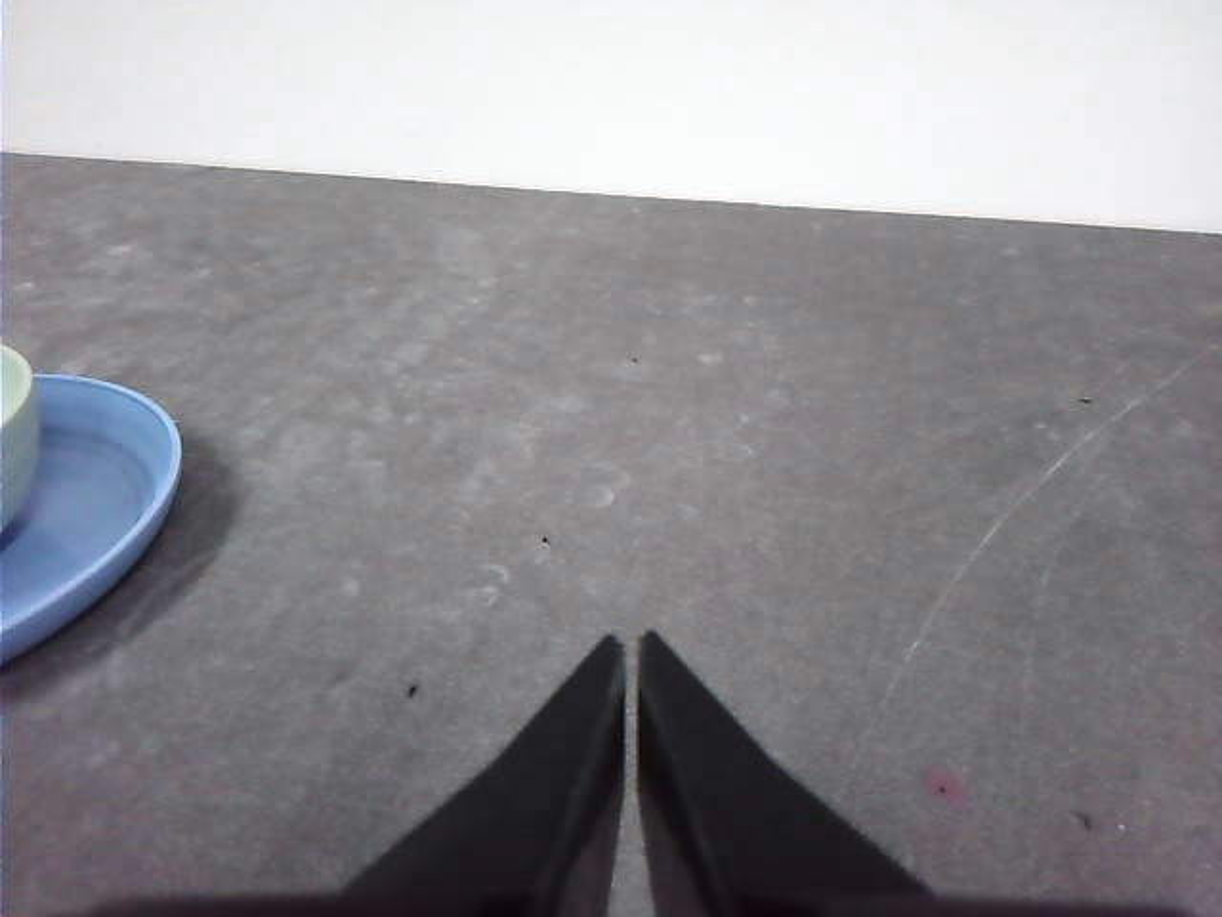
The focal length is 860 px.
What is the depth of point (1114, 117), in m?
0.626
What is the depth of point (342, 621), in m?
0.294
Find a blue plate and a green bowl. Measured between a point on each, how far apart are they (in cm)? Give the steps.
Blue plate: pixel (88, 501), depth ≈ 34.4 cm
Green bowl: pixel (14, 432), depth ≈ 28.7 cm
Offset across the image ≈ 2.8 cm
Depth offset = 34.4 − 28.7 = 5.7 cm
Straight-line distance = √(offset across the image² + depth offset²) = √(2.8² + 5.7²) = 6.4 cm
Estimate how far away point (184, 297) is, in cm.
52.5
